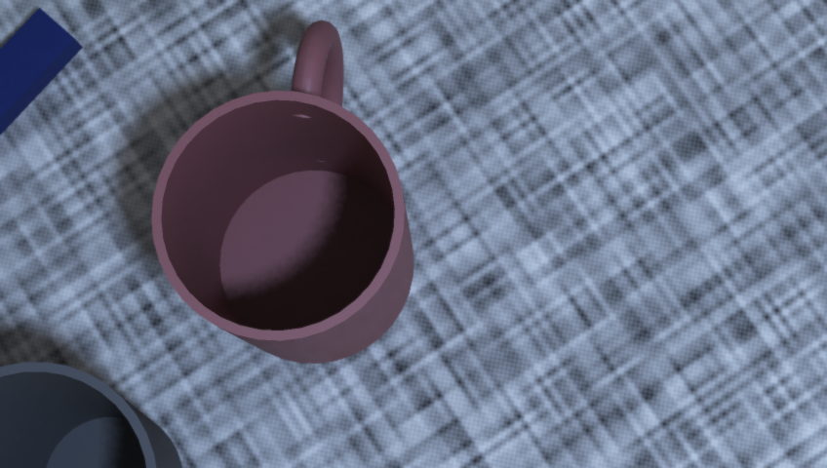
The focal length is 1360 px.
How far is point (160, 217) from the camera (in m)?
0.414
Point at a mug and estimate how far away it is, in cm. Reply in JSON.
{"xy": [288, 216], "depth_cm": 52.2}
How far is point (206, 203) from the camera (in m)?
0.474
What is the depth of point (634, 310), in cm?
51.7
